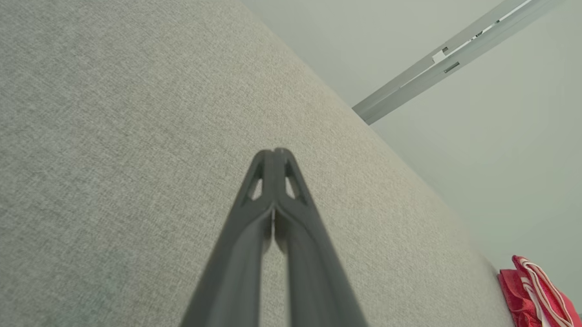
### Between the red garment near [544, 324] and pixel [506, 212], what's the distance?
0.602 m

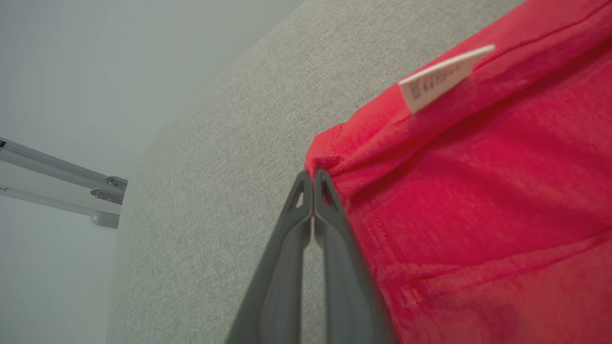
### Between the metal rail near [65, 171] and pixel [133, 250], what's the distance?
0.603 m

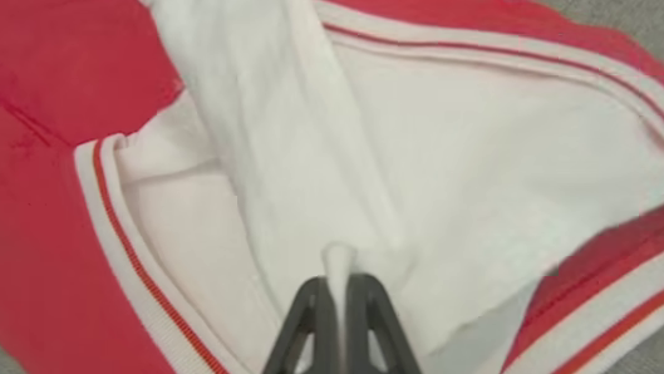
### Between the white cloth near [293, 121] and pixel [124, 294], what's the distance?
0.079 m

